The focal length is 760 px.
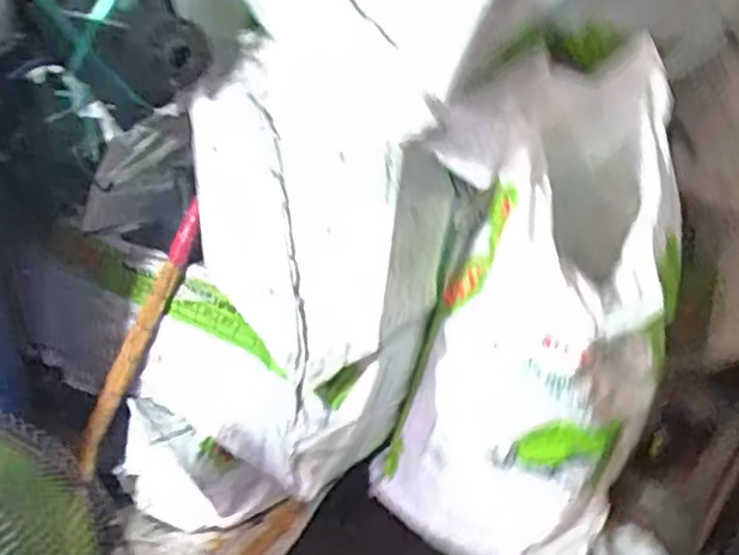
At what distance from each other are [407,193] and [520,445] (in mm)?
460

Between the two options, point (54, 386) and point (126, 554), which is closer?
point (126, 554)

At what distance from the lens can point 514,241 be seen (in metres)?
1.148

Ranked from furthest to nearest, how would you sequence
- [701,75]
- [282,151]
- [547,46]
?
[701,75], [282,151], [547,46]

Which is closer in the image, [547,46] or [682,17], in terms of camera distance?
[547,46]

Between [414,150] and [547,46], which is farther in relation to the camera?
[414,150]

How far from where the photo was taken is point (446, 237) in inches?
53.01

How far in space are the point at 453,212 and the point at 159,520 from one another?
2.935ft

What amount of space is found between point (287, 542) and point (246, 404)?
0.374m

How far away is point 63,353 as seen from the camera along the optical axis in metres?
1.640

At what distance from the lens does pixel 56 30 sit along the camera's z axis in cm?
129.2

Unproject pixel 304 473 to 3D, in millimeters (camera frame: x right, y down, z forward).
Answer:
(-103, 307, 1182)

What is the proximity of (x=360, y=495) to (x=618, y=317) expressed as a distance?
2.533 feet

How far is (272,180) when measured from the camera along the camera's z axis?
1229mm

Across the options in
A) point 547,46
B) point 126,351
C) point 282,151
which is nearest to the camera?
point 547,46

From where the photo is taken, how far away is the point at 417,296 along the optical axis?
128.1 cm

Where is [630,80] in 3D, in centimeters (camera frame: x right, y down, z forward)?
(40.3, -30.4, 117.7)

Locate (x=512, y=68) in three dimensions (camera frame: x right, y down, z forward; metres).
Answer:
(0.208, -0.303, 1.109)

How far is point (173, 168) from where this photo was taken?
57.50 inches

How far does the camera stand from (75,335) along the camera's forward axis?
161.1 cm

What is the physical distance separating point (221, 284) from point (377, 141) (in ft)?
1.400

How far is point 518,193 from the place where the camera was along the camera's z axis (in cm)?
111.3

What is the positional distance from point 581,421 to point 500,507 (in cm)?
27.9
